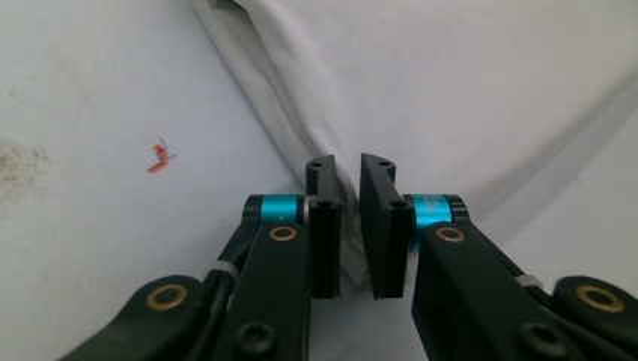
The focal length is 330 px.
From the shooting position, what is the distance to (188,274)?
0.097m

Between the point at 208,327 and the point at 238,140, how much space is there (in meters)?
0.078

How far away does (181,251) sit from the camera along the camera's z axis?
100mm

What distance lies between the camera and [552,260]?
4.62 inches

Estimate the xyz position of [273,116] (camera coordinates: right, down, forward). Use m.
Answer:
(-0.017, -0.023, 0.118)

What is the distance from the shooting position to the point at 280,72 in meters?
0.120

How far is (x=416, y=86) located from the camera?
142mm

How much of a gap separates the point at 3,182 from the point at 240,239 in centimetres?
8.5

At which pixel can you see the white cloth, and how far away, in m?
[467,91], 0.149 m

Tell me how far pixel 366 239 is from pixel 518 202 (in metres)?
0.075

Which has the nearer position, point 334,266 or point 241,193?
point 334,266

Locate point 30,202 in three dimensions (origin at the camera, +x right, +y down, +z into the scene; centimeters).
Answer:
(-8.8, 0.7, 9.9)

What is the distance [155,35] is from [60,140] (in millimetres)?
60

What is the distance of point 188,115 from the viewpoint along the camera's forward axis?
0.123 m

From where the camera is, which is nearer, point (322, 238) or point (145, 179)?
point (322, 238)

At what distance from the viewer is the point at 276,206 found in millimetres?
80

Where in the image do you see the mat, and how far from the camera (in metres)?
(98, 226), 0.099 metres

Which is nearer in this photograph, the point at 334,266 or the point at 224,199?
the point at 334,266

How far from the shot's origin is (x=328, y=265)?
3.13 inches
